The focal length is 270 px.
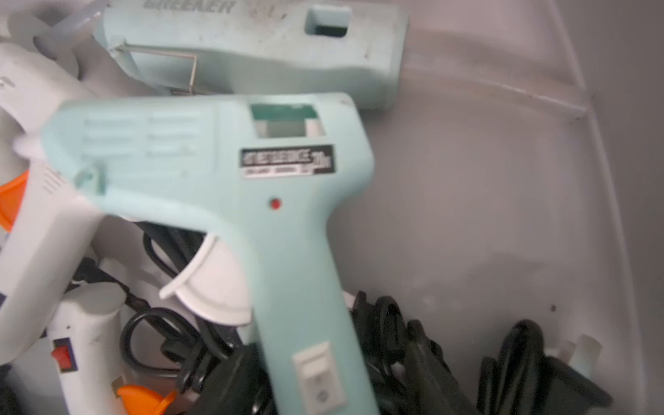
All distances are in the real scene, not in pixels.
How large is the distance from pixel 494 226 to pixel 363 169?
0.08m

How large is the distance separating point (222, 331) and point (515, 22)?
18.5 centimetres

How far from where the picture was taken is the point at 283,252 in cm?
8.1

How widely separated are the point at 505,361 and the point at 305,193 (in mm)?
105

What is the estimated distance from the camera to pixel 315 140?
0.09 meters

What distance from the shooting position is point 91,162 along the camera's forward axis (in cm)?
8.3

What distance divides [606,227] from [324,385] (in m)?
0.13

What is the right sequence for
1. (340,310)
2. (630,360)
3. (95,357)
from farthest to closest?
(95,357) > (630,360) > (340,310)

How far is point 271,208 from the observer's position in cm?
8.2

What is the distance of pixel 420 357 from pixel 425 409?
0.041 ft

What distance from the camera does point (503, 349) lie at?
117mm

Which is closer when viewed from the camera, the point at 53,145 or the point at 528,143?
the point at 53,145

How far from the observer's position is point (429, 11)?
0.432ft

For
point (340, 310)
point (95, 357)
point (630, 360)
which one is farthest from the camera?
point (95, 357)

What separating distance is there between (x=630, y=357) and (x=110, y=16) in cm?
26.0

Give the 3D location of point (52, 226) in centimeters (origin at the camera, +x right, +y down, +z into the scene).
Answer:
(-11.5, 0.7, 11.2)

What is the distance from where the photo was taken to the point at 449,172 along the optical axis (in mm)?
132

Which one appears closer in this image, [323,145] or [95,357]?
[323,145]

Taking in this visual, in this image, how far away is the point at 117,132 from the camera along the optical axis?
0.277 ft

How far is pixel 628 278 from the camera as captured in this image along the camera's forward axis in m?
0.11

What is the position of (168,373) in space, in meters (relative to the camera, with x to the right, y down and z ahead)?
(-0.079, 0.074, 0.133)

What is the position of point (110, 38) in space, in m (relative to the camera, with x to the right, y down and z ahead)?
(-0.104, -0.074, 0.126)
